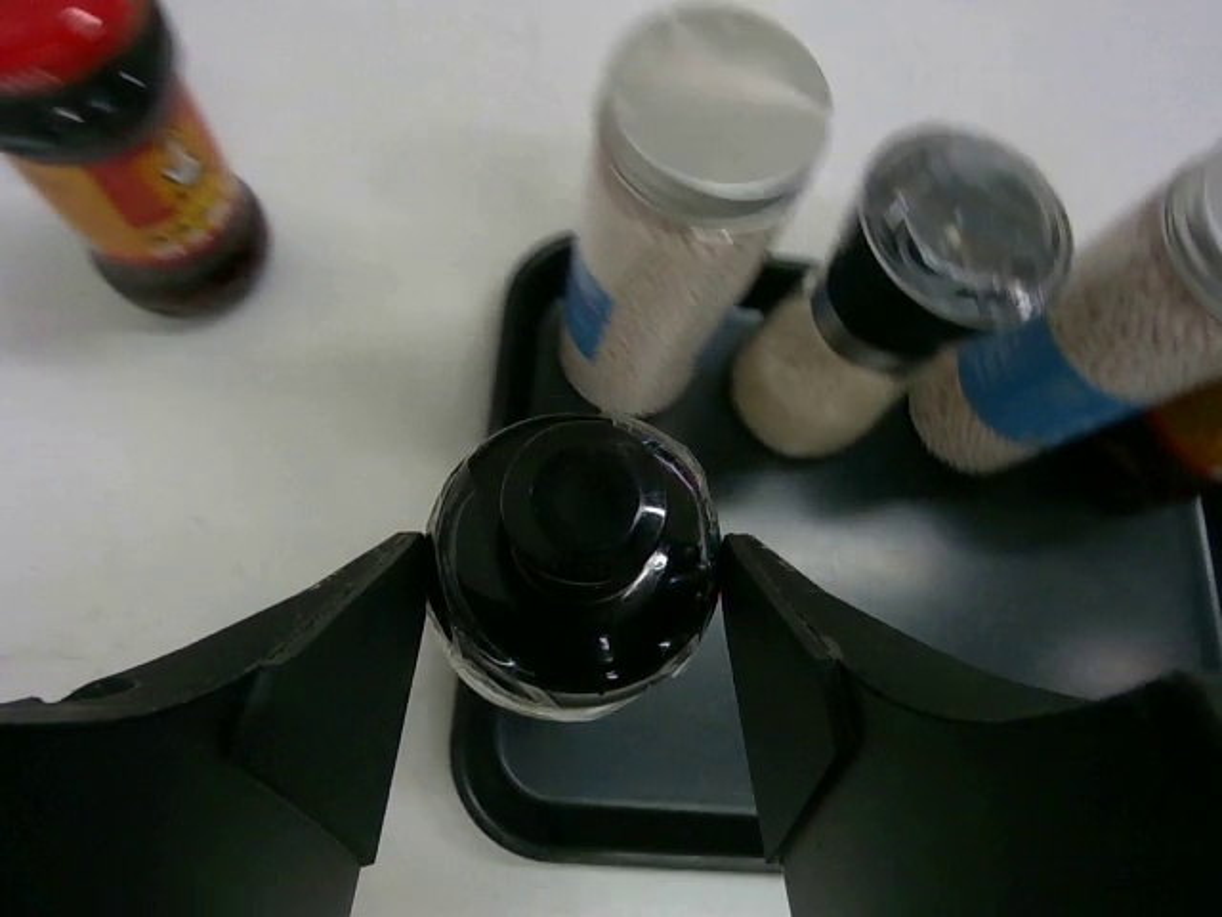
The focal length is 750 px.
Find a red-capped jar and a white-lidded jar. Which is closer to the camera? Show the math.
Red-capped jar: at (104, 128), depth ≈ 20.4 cm
White-lidded jar: at (715, 100), depth ≈ 18.1 cm
Compare the depths: 18.1 < 20.4
Closer to the camera: white-lidded jar
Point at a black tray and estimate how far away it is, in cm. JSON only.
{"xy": [1054, 593], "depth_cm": 31.8}
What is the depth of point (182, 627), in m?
0.270
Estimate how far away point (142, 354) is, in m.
0.296
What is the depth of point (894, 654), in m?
0.084
